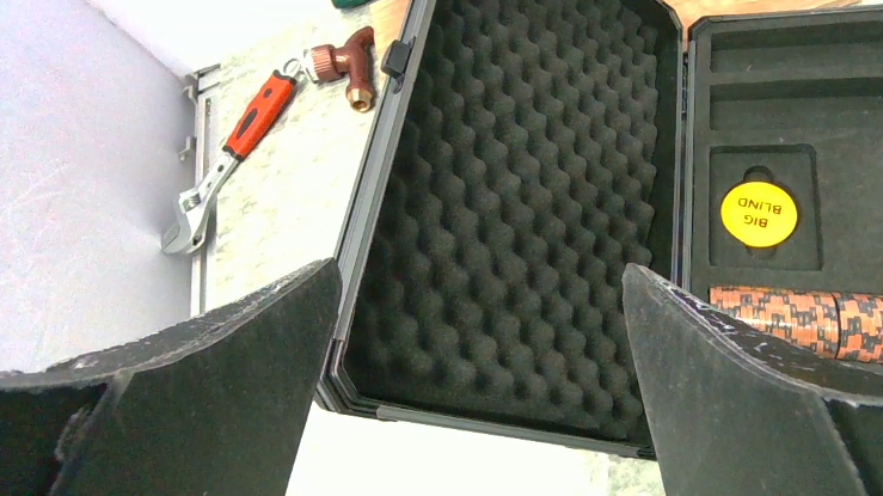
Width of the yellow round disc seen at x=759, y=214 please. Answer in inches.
About 1.9in.
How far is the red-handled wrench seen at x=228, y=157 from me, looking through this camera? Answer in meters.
About 0.562m from the camera.
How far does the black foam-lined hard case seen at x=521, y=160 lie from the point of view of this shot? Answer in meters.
That's 0.299m.
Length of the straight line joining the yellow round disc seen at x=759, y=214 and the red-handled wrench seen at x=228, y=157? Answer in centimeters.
Estimated: 52.3cm.
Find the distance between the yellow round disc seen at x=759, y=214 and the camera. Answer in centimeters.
35.4cm, roughly.
